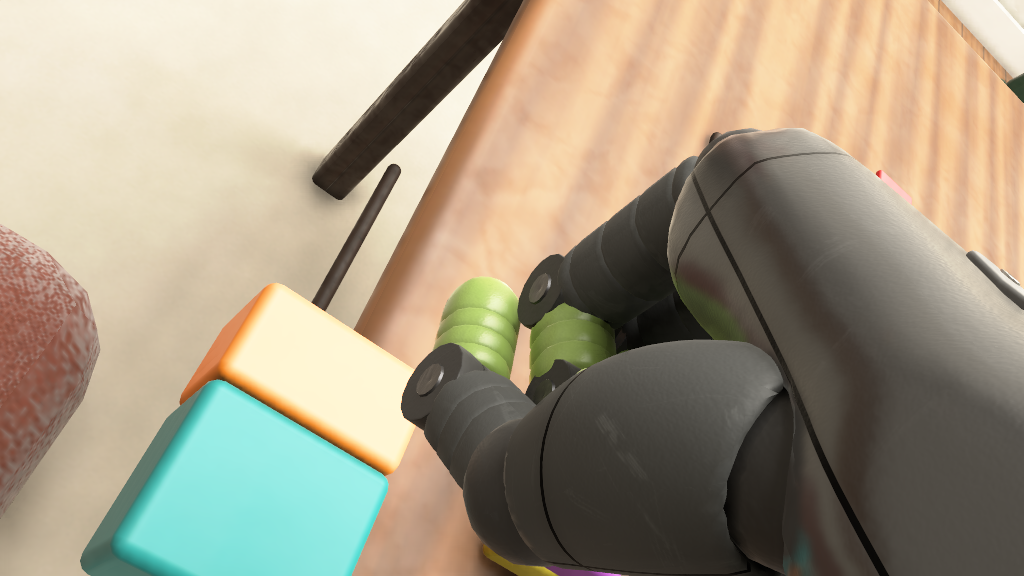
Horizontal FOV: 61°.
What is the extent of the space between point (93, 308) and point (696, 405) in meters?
1.082

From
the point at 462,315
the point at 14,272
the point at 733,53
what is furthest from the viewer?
the point at 14,272

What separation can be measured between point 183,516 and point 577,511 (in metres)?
0.179

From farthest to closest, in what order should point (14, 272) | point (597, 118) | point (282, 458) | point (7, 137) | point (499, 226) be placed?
point (7, 137), point (14, 272), point (597, 118), point (499, 226), point (282, 458)

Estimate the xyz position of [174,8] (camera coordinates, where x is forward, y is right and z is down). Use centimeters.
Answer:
(125.3, -48.3, -40.0)

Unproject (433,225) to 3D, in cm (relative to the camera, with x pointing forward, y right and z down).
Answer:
(41.3, -3.7, -2.9)

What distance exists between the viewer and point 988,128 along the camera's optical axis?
2.741ft

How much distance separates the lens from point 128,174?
112.9 cm

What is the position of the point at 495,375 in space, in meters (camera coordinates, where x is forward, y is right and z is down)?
(0.156, -0.003, 0.016)

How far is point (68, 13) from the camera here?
3.799ft

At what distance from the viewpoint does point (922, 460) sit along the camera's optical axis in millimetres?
77

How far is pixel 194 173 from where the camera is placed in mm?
1182

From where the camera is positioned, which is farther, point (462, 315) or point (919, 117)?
point (919, 117)

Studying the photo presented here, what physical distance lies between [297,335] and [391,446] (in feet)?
0.161

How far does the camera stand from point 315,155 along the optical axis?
1303mm

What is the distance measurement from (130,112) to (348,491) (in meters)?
1.030

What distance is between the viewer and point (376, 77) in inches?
56.05

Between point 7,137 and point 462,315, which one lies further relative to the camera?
point 7,137

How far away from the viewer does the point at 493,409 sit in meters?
0.142

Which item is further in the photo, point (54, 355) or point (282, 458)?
point (54, 355)

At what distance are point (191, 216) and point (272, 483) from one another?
3.173ft

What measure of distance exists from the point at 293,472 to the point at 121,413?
2.782 ft

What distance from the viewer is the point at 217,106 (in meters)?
1.237
